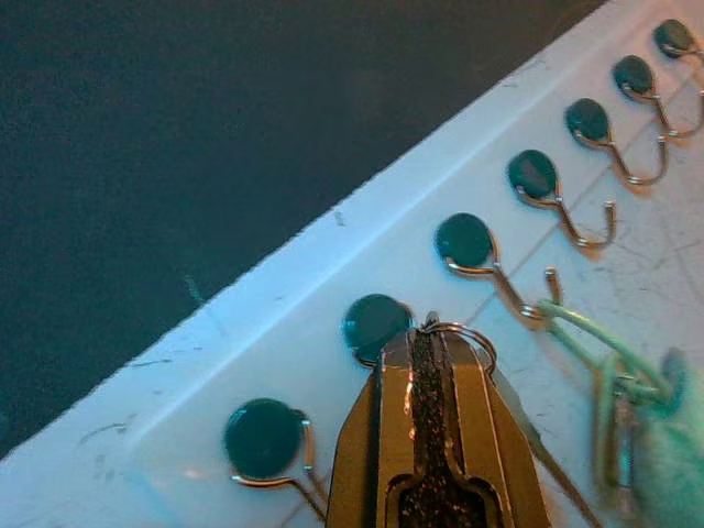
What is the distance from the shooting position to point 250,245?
131 mm

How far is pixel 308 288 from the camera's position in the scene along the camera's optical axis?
13.1 centimetres

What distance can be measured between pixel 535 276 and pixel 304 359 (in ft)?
0.277

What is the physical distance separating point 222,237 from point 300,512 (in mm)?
77

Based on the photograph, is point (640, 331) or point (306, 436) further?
point (640, 331)

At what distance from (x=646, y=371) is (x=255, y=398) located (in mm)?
116

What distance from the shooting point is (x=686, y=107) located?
0.206 m

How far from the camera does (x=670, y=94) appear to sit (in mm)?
205

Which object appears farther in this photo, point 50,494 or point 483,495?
point 50,494

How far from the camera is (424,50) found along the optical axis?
0.170 meters

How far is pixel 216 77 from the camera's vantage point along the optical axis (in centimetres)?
14.2

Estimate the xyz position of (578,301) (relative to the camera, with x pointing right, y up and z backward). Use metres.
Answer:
(0.078, -0.013, -0.155)

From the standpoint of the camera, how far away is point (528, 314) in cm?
14.7

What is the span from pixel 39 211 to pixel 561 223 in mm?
166

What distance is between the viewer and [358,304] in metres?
0.132

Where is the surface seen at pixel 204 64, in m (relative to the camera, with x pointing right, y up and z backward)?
(-0.048, 0.065, -0.143)

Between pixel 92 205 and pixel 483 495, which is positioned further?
pixel 92 205

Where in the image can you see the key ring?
(459,330)
